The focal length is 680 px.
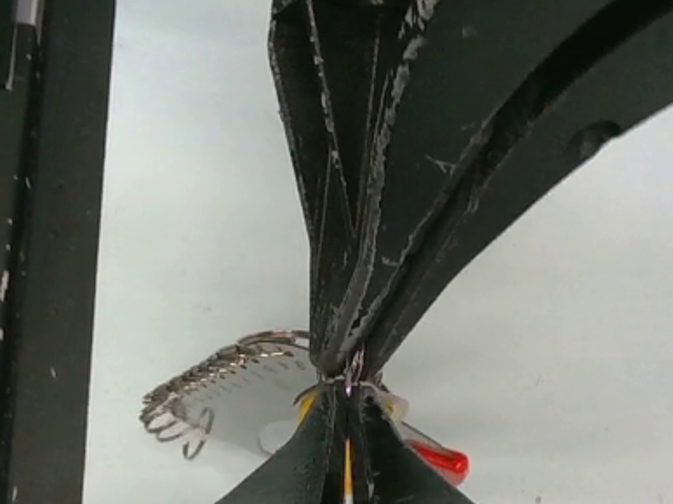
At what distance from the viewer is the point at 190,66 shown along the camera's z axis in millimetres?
413

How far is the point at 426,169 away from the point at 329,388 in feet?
0.162

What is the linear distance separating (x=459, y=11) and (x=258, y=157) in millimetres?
324

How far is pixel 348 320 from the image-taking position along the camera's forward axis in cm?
14.1

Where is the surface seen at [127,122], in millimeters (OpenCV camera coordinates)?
(-116, -71, 389)

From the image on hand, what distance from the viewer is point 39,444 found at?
32.1 cm

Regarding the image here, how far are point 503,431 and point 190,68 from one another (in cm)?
28.1

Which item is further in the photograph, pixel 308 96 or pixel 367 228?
pixel 308 96

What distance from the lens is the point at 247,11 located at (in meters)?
0.438

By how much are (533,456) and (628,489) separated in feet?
0.226

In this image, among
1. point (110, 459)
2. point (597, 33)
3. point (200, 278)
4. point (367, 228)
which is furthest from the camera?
point (200, 278)

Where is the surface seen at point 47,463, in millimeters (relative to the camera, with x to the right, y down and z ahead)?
(-138, 101, 319)

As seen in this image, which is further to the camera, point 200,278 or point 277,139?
point 277,139

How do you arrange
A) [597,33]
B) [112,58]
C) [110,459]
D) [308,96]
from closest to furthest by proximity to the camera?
[597,33] → [308,96] → [110,459] → [112,58]

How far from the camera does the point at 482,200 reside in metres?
0.120

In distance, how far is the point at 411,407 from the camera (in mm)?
377

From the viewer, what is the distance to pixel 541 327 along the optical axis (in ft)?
1.376

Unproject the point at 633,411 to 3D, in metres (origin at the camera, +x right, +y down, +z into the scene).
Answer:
(0.189, 0.101, 0.418)

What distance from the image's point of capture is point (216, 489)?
1.092 ft

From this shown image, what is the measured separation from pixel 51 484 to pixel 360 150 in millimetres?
262

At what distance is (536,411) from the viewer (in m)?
0.398

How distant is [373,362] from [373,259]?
0.108 feet

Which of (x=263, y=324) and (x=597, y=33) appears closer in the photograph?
(x=597, y=33)
